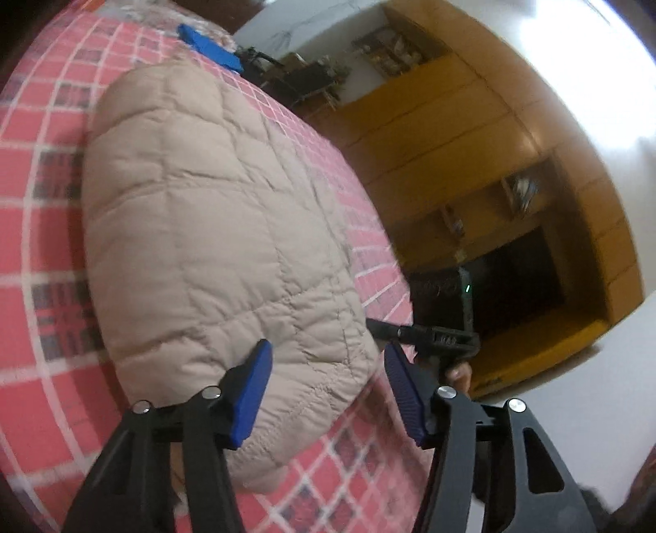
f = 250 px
**Question:** Along the viewing direction, how far away is point 507,256? Report lengths in m.
**Answer:** 1.74 m

**Question:** Point 283,119 vs point 131,358, which is nearer the lens?
**Answer:** Point 131,358

**Question:** I want to know how far point 484,109 is from the camera. Report lengths in m.
**Answer:** 1.10 m

**Question:** Could you estimate how far point 396,193 is from the camera? Report lengths in m.
**Answer:** 1.48 m

**Question:** Point 398,228 or point 525,362: which one is nearer the camera?
**Answer:** Point 525,362

**Question:** How far does point 131,358 sit from point 396,193? Report lengths in m.
**Answer:** 1.59 m

